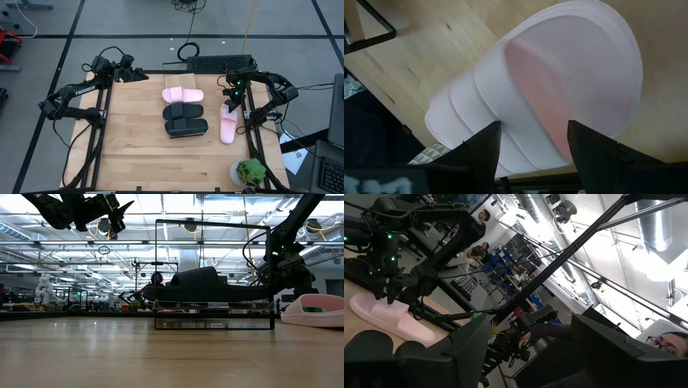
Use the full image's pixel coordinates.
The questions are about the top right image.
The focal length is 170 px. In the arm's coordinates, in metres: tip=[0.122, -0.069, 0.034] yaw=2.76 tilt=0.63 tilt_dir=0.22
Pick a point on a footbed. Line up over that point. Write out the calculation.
Footbed: at (531, 140)
Going straight down, the gripper lands at: (535, 124)
Gap right in the image ~ -0.001 m
Gap up in the image ~ -0.014 m
Image right, in the arm's axes = (cos(yaw), sin(yaw)) = (cos(2.76), sin(2.76)) = (-0.928, 0.372)
Image up, in the arm's axes = (-sin(yaw), cos(yaw)) = (-0.372, -0.928)
Move = gap right * image right + gap up * image up = -0.001 * (-0.928, 0.372) + (-0.014) * (-0.372, -0.928) = (0.006, 0.013) m
New position = tip + move = (0.122, -0.069) + (0.006, 0.013) = (0.128, -0.056) m
Distance to move = sqrt(0.006**2 + 0.013**2) = 0.014 m
Lined up to begin with (within 0.02 m)? 0.014 < 0.02, so yes
